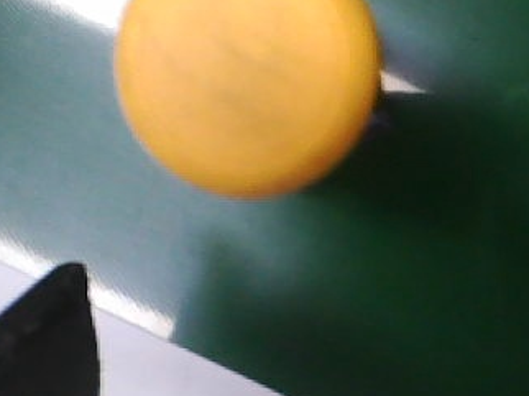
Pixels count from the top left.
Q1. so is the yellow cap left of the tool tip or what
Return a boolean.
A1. true

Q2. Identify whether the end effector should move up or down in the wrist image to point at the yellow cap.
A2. up

